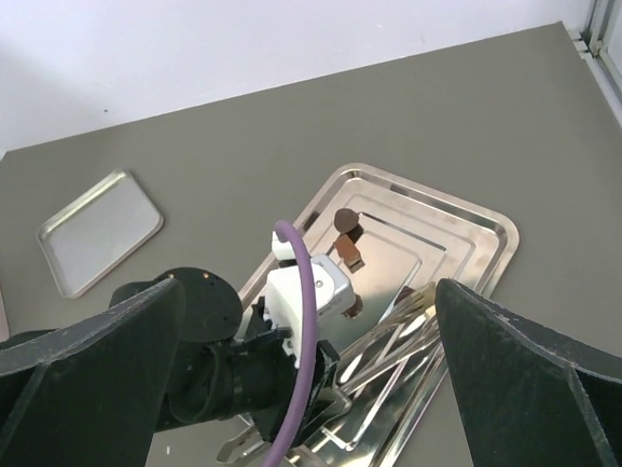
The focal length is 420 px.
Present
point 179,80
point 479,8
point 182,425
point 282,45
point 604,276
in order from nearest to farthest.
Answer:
point 182,425 < point 604,276 < point 479,8 < point 282,45 < point 179,80

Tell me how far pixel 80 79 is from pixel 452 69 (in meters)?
0.648

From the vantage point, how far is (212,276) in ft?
0.869

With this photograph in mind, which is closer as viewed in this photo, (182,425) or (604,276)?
(182,425)

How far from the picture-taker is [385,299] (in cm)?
48.2

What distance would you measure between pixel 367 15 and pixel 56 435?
2.277 feet

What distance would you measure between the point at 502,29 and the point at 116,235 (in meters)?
0.695

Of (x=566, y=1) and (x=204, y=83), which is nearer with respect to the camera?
(x=566, y=1)

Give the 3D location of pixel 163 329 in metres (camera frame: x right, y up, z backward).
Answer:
(-0.045, -0.029, -0.129)

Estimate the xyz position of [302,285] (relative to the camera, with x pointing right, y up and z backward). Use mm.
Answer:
(-6, -35, -288)

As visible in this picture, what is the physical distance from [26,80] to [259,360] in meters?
0.758

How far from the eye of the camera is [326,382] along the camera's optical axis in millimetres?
326

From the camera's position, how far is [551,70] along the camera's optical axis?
1.935ft

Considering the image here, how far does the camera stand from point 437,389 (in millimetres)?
415

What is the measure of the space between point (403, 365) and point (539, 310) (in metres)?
0.150

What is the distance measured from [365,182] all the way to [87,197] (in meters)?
0.494

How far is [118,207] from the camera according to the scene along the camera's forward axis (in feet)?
2.335

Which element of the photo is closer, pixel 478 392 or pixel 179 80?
pixel 478 392

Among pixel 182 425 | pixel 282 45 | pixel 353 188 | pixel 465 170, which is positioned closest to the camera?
pixel 182 425

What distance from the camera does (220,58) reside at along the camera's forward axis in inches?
28.27

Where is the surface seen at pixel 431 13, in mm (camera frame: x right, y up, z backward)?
(186, 339, -639)

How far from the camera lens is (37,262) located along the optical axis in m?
0.697

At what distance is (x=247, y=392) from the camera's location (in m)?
0.302
